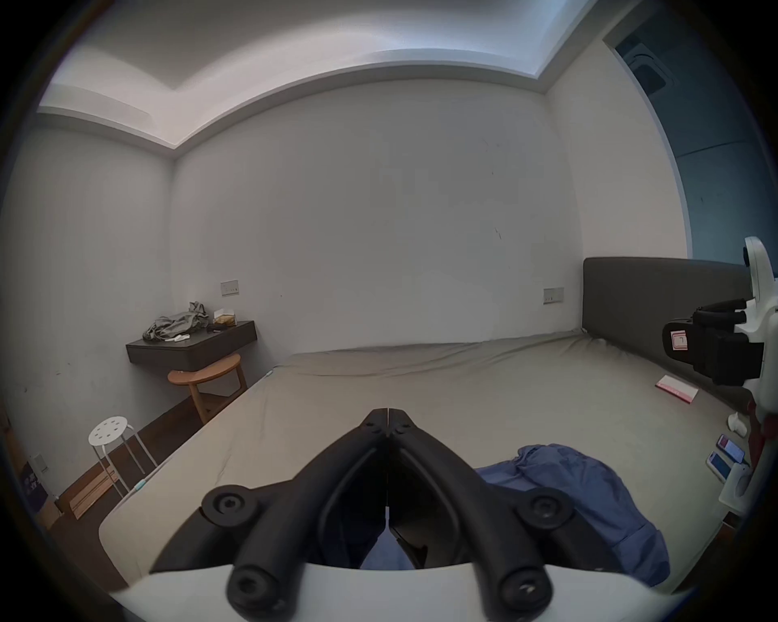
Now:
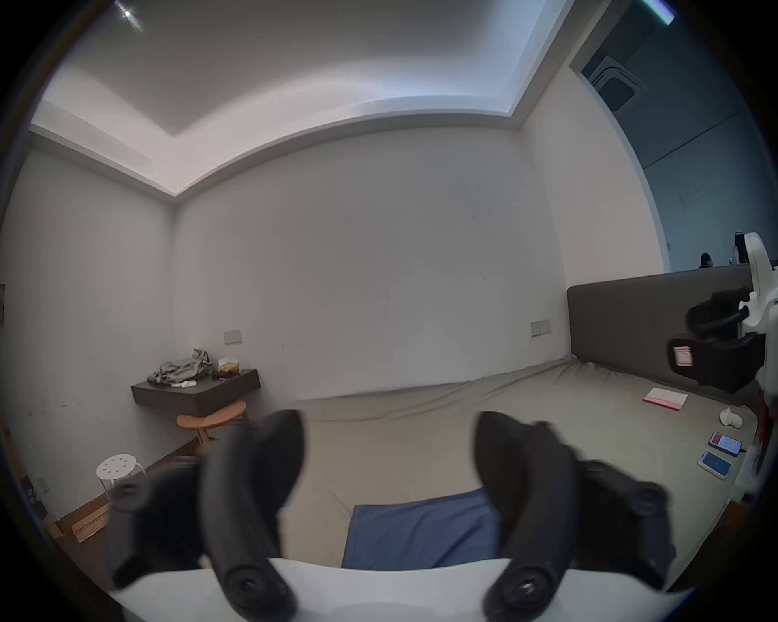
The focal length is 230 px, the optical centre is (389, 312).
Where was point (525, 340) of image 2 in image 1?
[536, 307]
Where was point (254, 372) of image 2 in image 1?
[251, 324]
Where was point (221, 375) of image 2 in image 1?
[216, 327]
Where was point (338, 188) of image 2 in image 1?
[347, 133]
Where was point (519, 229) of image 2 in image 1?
[539, 191]
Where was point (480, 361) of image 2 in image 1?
[488, 323]
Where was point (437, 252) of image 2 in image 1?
[451, 204]
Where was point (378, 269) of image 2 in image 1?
[386, 217]
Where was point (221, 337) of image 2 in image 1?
[217, 288]
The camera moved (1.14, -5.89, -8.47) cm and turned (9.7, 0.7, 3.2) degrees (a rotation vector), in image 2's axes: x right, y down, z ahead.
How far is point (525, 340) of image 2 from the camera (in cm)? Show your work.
Match in image 1: (536, 307)
Lens distortion: too large to triangulate
Depth by eye: about 138.2 cm
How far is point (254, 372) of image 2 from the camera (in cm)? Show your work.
Match in image 1: (251, 324)
Lens distortion: too large to triangulate
Depth by eye: about 143.0 cm
